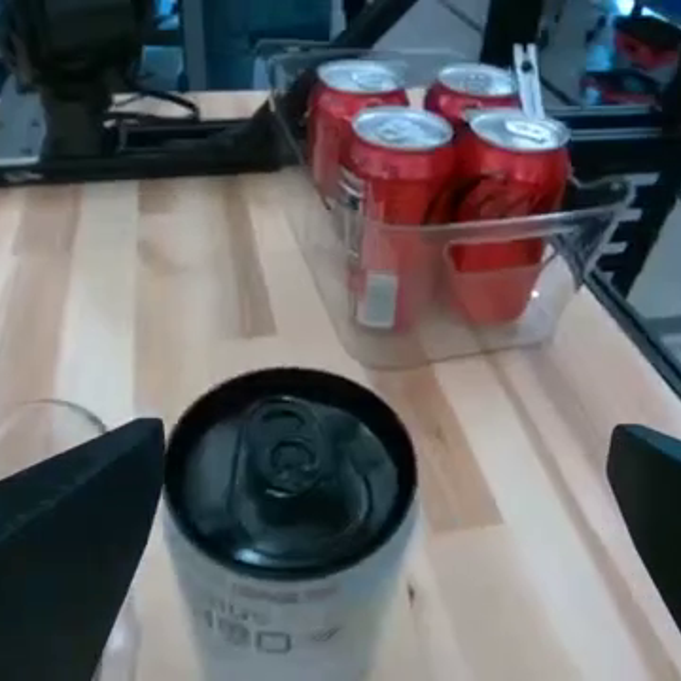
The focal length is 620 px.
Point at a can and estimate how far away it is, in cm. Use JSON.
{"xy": [288, 502], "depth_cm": 12.6}
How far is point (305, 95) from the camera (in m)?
0.455
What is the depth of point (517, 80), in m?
0.400
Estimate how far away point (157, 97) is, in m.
0.591
